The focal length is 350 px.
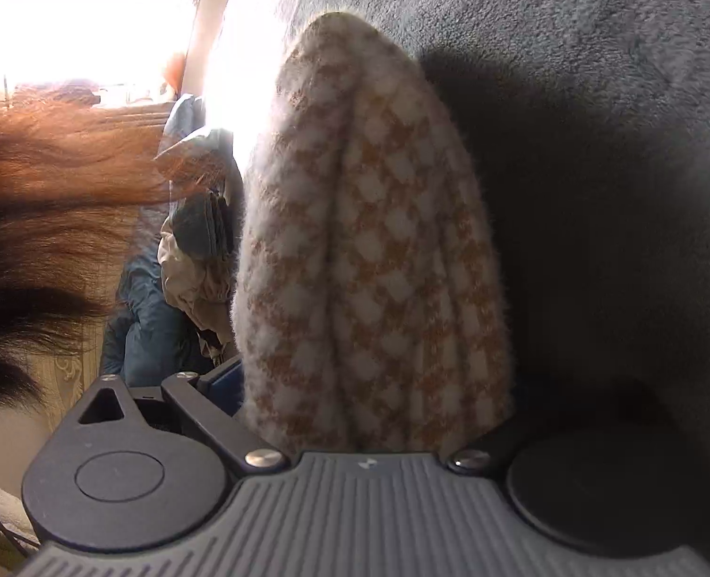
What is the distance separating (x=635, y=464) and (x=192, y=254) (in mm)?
667

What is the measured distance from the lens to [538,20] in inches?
3.16

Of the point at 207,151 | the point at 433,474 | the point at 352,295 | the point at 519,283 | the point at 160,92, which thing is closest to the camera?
the point at 433,474

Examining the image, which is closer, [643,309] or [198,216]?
[643,309]

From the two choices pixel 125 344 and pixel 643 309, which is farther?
pixel 125 344

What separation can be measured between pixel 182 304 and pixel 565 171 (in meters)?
0.708

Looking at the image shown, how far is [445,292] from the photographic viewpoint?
80mm

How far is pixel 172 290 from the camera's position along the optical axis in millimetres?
639

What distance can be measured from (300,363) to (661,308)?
88 millimetres

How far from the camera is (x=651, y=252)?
64 mm

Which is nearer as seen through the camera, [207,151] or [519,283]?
[519,283]

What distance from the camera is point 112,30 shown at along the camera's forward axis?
1.535m

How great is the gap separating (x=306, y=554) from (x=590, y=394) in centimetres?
8.2

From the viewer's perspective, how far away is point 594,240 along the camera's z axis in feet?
0.258

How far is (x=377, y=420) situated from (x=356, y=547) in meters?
0.039

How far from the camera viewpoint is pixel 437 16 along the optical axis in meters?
0.122

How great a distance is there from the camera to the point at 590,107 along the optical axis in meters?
0.073

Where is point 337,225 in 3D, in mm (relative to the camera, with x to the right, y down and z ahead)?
(-4, -14, 79)

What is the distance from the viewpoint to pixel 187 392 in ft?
0.266

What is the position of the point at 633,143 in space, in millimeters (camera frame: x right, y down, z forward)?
(71, -36, 64)

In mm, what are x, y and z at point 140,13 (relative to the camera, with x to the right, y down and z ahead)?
(-1514, -1867, 1537)

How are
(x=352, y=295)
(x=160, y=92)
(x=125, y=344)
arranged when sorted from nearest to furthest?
1. (x=352, y=295)
2. (x=125, y=344)
3. (x=160, y=92)

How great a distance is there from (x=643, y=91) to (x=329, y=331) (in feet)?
0.332
